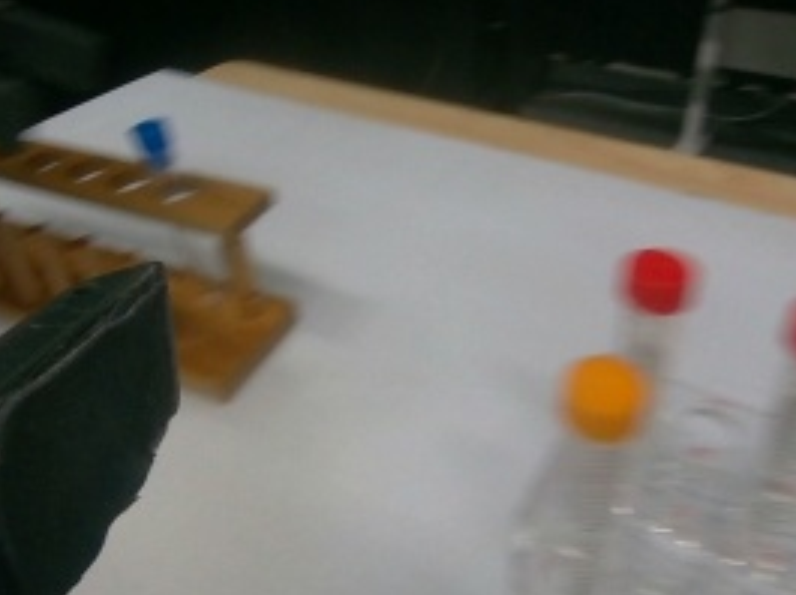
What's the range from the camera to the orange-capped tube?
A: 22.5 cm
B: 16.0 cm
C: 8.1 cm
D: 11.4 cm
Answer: B: 16.0 cm
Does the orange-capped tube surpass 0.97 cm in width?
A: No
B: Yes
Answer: B: Yes
